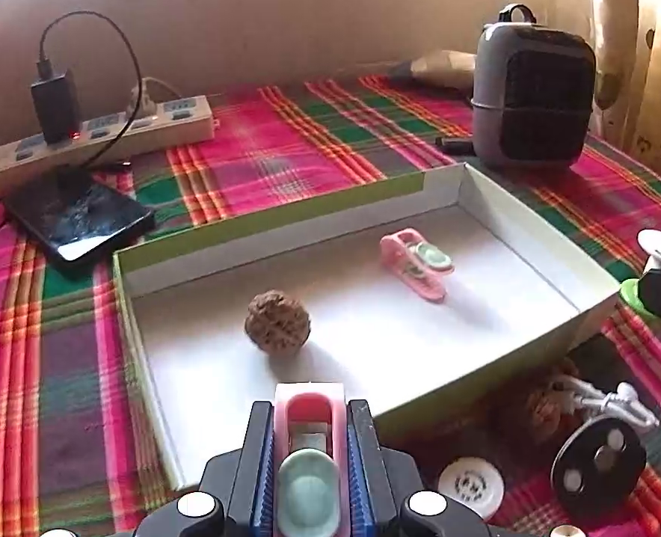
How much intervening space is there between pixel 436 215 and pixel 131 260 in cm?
20.9

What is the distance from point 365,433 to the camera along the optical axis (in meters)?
0.10

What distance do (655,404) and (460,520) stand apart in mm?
206

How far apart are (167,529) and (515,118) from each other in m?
0.38

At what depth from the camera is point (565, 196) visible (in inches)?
14.46

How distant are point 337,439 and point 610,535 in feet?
0.48

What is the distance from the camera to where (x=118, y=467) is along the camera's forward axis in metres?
0.17

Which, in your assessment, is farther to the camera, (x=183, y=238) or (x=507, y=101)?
(x=507, y=101)

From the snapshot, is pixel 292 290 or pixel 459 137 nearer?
pixel 292 290

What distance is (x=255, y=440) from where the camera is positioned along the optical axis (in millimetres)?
97

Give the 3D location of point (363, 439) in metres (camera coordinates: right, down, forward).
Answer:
(0.008, 0.038, 0.099)

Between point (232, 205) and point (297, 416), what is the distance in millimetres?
244

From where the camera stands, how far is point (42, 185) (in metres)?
0.35

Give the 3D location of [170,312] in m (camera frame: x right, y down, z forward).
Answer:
(-0.089, 0.024, 0.246)

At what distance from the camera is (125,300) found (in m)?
0.21

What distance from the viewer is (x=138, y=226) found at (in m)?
0.30

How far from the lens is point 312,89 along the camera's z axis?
563 mm

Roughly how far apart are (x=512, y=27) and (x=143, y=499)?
1.325 ft

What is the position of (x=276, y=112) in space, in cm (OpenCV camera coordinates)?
(-5.9, -17.6, 49.5)

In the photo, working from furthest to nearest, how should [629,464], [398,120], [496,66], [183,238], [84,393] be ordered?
[398,120] > [496,66] > [183,238] > [84,393] > [629,464]

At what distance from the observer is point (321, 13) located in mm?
558

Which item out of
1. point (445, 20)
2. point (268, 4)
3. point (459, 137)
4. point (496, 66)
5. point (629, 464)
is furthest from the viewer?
point (445, 20)

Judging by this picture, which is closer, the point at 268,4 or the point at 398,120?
the point at 398,120
